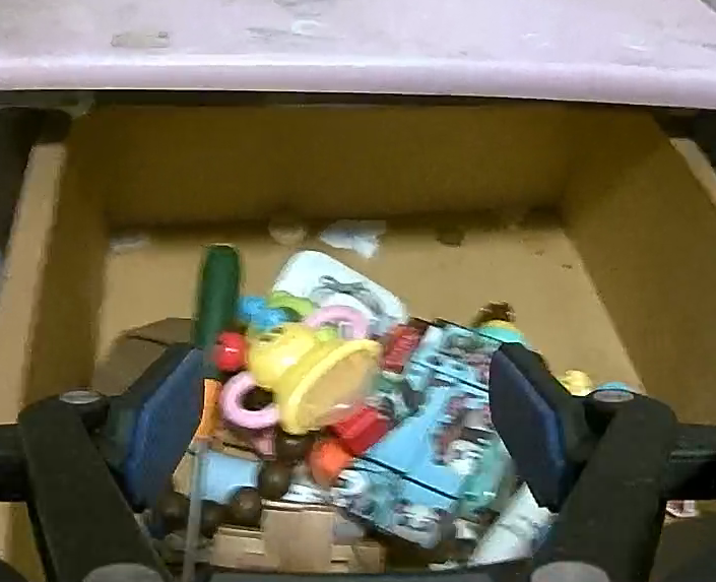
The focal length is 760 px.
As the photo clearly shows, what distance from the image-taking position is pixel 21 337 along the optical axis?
0.280 metres

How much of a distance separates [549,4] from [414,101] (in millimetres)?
130

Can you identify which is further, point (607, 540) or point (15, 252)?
point (15, 252)

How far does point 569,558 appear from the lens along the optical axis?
0.068 m

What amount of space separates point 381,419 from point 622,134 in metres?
0.258

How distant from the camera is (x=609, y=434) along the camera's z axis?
9.3 cm

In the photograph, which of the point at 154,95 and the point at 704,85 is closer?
the point at 154,95

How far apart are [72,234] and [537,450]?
32.8cm

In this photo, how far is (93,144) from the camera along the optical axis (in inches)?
17.36

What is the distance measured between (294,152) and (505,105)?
0.179 m

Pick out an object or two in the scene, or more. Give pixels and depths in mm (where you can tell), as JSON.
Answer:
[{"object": "pink ring", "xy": [246, 401]}, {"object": "green-handled screwdriver", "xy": [214, 303], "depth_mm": 399}, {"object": "yellow toy", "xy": [308, 375], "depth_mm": 349}, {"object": "blue picture pack", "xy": [434, 433], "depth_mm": 361}]

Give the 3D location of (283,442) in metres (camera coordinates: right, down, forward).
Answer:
(-0.035, 0.073, 0.361)

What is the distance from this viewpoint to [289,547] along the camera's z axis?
35.7 cm

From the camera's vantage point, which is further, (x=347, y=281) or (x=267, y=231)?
(x=267, y=231)

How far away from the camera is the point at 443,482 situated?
34.7 centimetres

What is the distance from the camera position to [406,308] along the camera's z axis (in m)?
0.498

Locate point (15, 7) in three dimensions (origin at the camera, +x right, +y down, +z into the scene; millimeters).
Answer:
(-180, -143, 347)

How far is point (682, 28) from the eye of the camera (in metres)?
0.417
